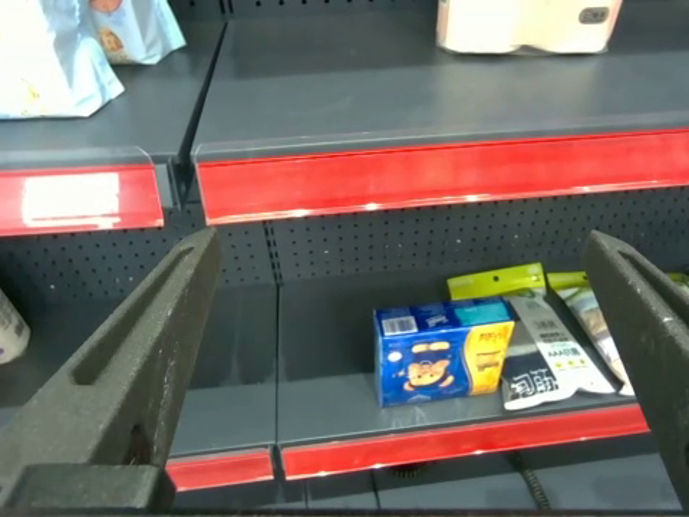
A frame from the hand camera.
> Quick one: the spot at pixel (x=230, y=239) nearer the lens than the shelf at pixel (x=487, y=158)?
no
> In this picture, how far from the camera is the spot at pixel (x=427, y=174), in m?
0.308 m from the camera.
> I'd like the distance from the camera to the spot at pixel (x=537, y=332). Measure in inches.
Looks like 25.7 in.
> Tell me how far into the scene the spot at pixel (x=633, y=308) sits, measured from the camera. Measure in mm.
About 101 mm.
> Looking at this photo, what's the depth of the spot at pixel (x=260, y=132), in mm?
Approximately 316 mm.
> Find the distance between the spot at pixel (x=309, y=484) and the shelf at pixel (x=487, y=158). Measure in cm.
The distance is about 80.8 cm.
